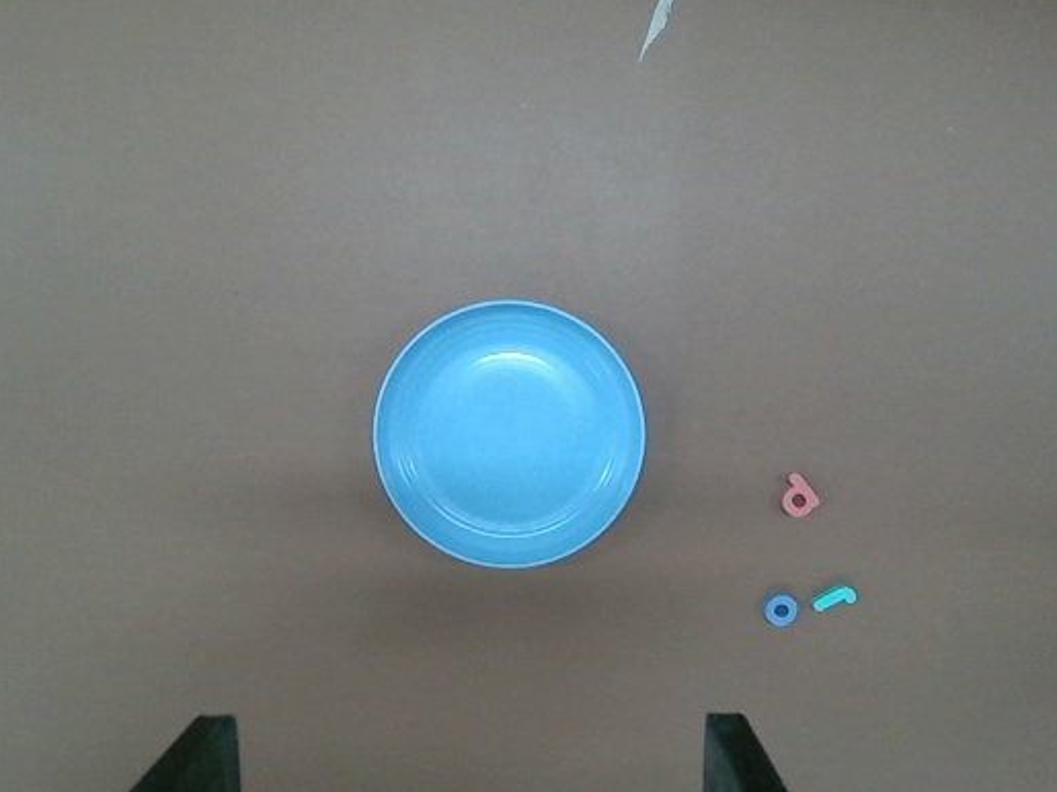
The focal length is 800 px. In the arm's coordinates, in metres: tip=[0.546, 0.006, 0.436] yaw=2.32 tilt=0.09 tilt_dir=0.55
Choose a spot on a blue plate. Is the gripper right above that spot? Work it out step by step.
Blue plate: pixel (510, 417)
Going straight down, the gripper lands at: (520, 410)
Gap right in the picture ≈ -0.008 m
Gap up in the picture ≈ -0.005 m
Picture right, in the arm's axes = (cos(yaw), sin(yaw)) = (cos(2.32), sin(2.32)) = (-0.681, 0.732)
Picture up, in the arm's axes = (-sin(yaw), cos(yaw)) = (-0.732, -0.681)
Move = gap right × picture right + gap up × picture up = -0.008 × (-0.681, 0.732) + (-0.005) × (-0.732, -0.681) = (0.009, -0.002) m
Goal = tip + move = (0.546, 0.006) + (0.009, -0.002) = (0.555, 0.004) m
Distance to move = √(0.009² + (-0.002)²) = 0.009 m
Lined up (within 0.02 m)? 0.009 < 0.02, so yes
